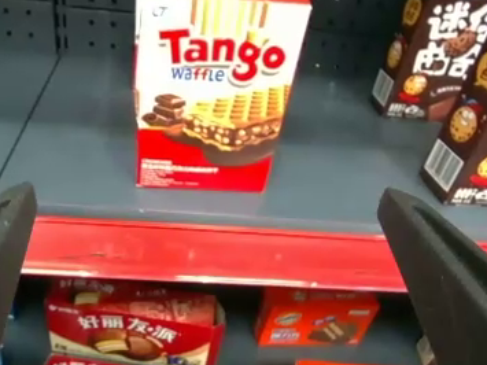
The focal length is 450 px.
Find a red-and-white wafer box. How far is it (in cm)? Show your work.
Pixel: (214, 83)
Edge pixels: (135, 76), (294, 80)
Apparent size = √((294 - 135)² + (80 - 76)²) = 159 px
Physical size ≈ 9.8 cm
Distance = focal length × physical size / apparent size = 450 × 9.8 / 159 = 27.7 cm
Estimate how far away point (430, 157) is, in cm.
37.2
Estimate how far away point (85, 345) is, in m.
0.630
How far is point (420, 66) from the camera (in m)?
0.430
